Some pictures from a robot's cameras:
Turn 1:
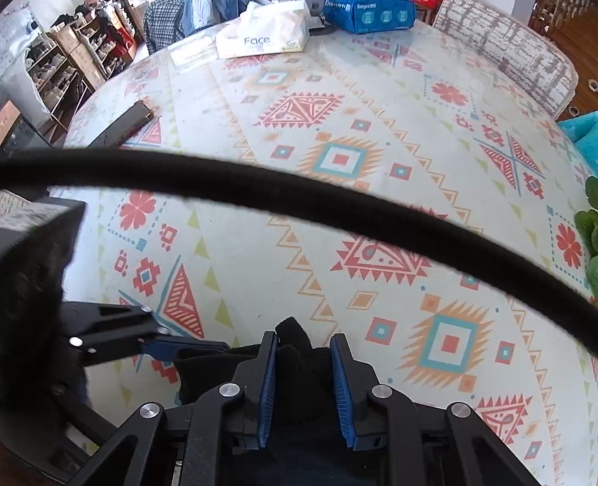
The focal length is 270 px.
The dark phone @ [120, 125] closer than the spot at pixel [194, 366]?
no
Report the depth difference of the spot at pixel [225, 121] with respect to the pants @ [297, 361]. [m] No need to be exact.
0.17 meters
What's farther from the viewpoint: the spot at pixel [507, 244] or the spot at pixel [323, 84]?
the spot at pixel [323, 84]
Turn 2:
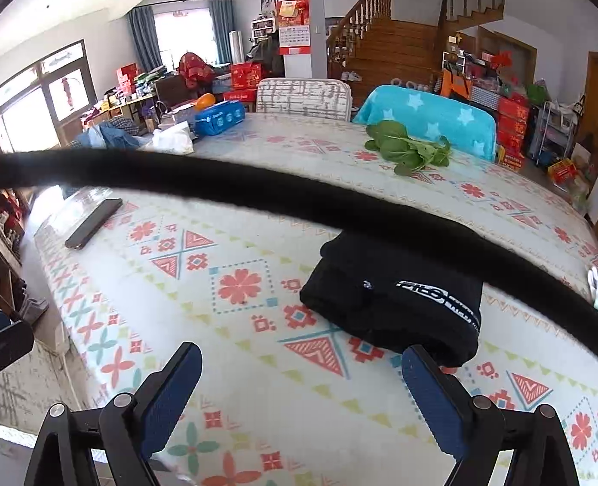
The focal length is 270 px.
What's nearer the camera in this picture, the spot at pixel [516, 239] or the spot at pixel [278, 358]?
the spot at pixel [278, 358]
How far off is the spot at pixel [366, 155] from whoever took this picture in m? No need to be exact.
0.54 meters
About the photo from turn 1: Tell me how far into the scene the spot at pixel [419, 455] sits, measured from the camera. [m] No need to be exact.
0.05 meters
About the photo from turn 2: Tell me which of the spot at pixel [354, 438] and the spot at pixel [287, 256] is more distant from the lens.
the spot at pixel [287, 256]
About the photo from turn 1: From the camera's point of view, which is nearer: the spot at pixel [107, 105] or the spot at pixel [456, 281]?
the spot at pixel [456, 281]
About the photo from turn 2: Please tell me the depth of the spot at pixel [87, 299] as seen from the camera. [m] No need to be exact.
0.29 meters
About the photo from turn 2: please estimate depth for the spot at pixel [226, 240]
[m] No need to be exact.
0.35 meters
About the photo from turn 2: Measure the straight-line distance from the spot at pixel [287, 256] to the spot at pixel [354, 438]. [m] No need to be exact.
0.22 meters
